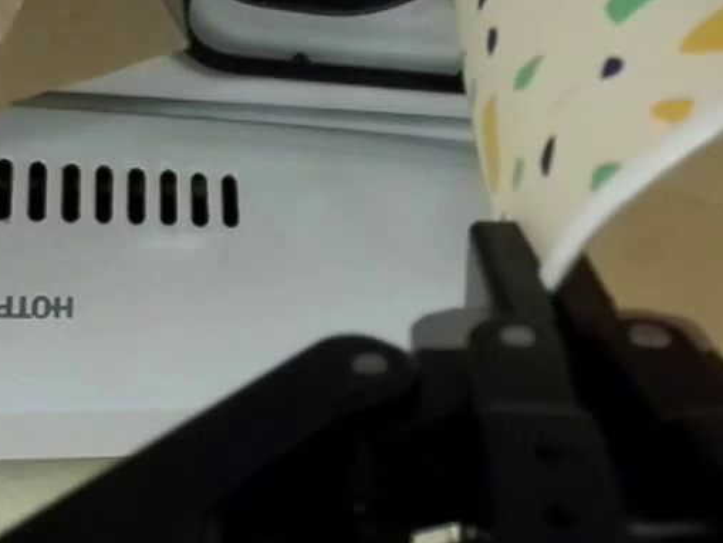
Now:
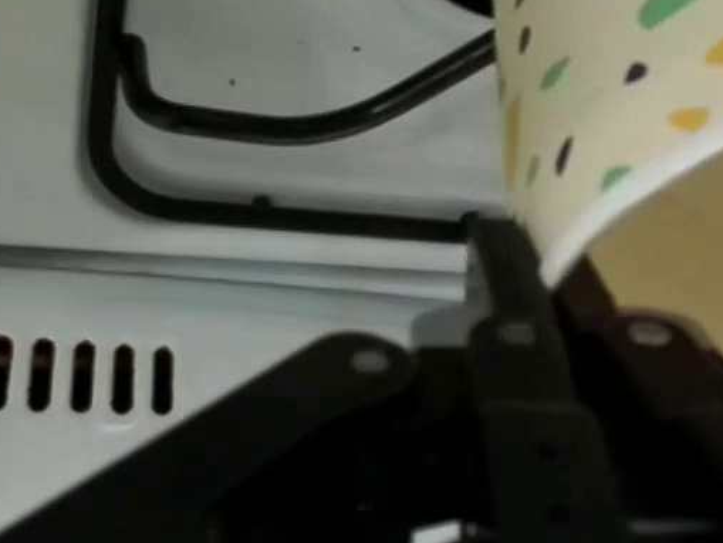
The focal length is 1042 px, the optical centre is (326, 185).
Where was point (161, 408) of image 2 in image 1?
[230, 222]
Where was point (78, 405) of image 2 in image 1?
[167, 220]
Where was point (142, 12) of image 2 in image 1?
out of view
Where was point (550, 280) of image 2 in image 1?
on the gripper
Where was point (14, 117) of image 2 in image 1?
out of view
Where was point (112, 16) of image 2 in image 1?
out of view
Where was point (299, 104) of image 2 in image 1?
out of view
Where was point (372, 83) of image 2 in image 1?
out of view
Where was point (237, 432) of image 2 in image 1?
on the gripper
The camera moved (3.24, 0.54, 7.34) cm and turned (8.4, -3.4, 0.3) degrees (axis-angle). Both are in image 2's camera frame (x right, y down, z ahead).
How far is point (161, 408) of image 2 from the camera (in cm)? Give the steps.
In image 1: (230, 222)
Lens distortion: small
With the camera's turn undone = (230, 222) rotated by (-8.4, 3.4, -0.3) degrees = (292, 377)
Shift in x = 292 − 161 = 131 px
Pixels from centre = 292 − 326 = -34 px
Depth = (focal length × move right − pixels from centre × move ahead) / shift = (1042 × 3.24 − (-34) × 7.34) / 131 = (3376.08 − (-249.56)) / 131 = 3625.64 / 131 = 27.7 cm
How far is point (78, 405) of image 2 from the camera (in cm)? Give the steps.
In image 1: (167, 220)
Lens distortion: small
With the camera's turn undone = (167, 220) rotated by (-8.4, 3.4, -0.3) degrees = (228, 375)
Shift in x = 228 − 78 = 150 px
Pixels from centre = 228 − 326 = -98 px
Depth = (focal length × move right − pixels from centre × move ahead) / shift = (1042 × 3.24 − (-98) × 7.34) / 150 = (3376.08 − (-719.32)) / 150 = 4095.4 / 150 = 27.3 cm
